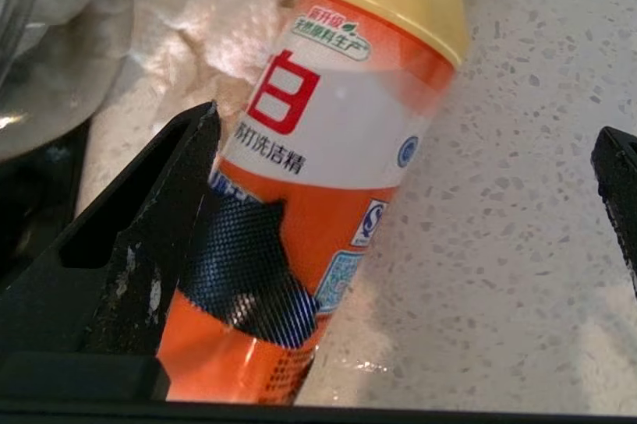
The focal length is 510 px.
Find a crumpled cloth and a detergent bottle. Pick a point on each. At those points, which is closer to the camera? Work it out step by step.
Crumpled cloth: at (193, 34), depth ≈ 19.2 cm
Detergent bottle: at (334, 136), depth ≈ 13.8 cm
Depths: 13.8 < 19.2
Answer: detergent bottle
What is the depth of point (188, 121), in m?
0.12
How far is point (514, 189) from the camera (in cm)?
19.1
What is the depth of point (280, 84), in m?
0.14
